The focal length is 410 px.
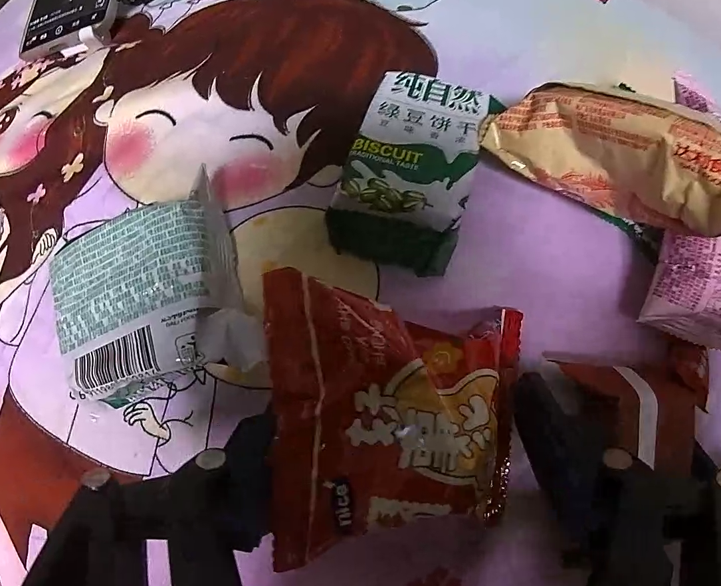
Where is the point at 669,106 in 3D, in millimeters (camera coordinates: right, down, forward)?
(88, -54, 84)

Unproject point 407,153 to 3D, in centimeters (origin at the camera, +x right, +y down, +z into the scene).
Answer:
(1.4, -4.4, 12.3)

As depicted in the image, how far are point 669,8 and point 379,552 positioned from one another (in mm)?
423

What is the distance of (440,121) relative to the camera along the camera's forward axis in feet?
0.42

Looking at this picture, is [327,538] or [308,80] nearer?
[327,538]

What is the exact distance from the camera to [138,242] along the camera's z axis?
108mm

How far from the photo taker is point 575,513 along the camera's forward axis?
2.61 inches

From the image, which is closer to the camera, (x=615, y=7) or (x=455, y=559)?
(x=455, y=559)

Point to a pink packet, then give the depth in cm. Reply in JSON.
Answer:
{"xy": [704, 278], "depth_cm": 10.2}

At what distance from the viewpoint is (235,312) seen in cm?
11.8

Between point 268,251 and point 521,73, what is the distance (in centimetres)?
13.8

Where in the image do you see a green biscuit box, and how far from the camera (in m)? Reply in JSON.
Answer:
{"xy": [412, 165], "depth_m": 0.121}

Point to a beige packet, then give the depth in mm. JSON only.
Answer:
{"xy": [611, 151], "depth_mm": 99}

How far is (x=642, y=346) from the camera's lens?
0.433 ft

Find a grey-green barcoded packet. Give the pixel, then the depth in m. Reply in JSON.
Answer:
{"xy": [139, 284], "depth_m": 0.105}

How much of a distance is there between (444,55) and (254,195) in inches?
4.14

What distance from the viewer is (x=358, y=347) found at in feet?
0.33

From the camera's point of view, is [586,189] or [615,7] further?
[615,7]

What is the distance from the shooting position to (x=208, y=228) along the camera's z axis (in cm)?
11.7

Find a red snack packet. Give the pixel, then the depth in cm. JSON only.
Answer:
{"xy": [385, 417], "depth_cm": 9.8}

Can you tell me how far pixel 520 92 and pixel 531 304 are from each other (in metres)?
0.10

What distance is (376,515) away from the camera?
9.4 centimetres
